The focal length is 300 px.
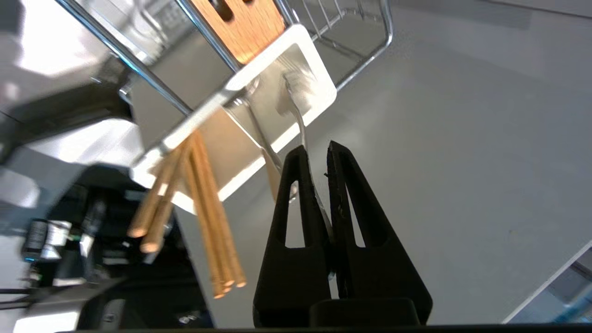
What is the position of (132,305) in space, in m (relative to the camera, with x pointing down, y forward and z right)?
(0.169, 0.370, -0.203)

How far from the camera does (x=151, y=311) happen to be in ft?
1.219

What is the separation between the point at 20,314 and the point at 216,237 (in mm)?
273

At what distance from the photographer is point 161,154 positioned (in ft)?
0.687

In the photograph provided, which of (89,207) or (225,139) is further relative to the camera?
(89,207)

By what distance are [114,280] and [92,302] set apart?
0.161ft

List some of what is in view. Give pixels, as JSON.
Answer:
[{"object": "slim grey metal utensil", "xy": [302, 125]}]

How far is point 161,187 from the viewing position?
192mm

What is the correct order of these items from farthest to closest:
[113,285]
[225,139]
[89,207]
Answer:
[89,207] > [113,285] > [225,139]

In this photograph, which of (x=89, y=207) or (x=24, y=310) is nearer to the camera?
(x=24, y=310)

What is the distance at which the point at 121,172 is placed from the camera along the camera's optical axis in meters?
0.530

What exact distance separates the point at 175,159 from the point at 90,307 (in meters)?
0.267

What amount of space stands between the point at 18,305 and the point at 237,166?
30.0 cm

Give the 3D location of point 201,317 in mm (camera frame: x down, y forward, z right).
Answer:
(201, 403, -128)

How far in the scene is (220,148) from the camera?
0.866ft

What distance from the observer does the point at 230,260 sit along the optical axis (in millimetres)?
218

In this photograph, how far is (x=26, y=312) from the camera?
0.321m

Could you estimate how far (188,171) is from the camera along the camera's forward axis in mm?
244
